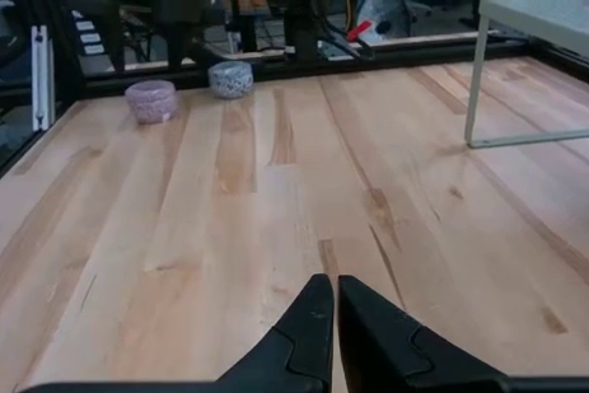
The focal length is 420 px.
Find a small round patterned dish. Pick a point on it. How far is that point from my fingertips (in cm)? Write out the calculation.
Where the fingertips would meet: pixel (341, 297), depth ≈ 10.9 cm
Small round patterned dish: pixel (229, 74), depth ≈ 57.7 cm
Forward = object depth - fingertip depth = 57.7 - 10.9 = 46.8 cm
Right of the fingertips ≈ -11.1 cm
Down from the fingertips ≈ -23.2 cm
Total distance = √(forward² + right² + down²) = √(46.8² + (-11.1)² + (-23.2)²) = 53.4 cm
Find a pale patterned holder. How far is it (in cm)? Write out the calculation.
Position in the image: (153, 94)
Opposite edges: (130, 106), (176, 96)
Apparent size = √((176 - 130)² + (106 - 96)²) = 47 px
True size ≈ 5.8 cm
Depth = focal length × true size / apparent size = 420 × 5.8 / 47 = 51.8 cm
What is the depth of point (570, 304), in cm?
25.3
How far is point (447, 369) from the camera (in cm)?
6.1
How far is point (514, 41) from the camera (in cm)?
67.0
